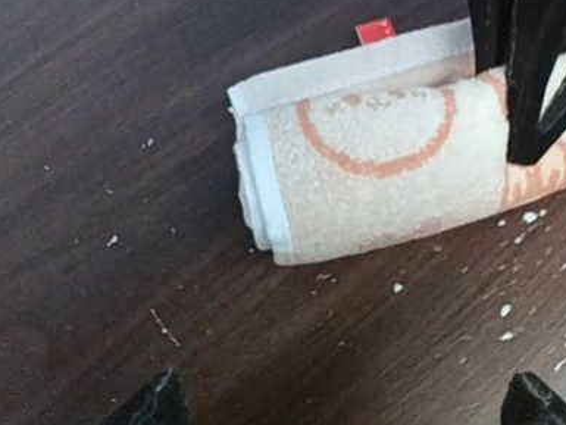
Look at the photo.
Question: Tool tip moves 4 cm along its heading. Still short of the towel at pixel x=371, y=147 afterwards?
Answer: Yes

Question: If I want the fingers aimed exactly at the towel at pixel x=371, y=147, how do I shift them without going forward, in centimeters? Tell me briefly.
Answer: 0.8 cm right and 2.8 cm up should do it.

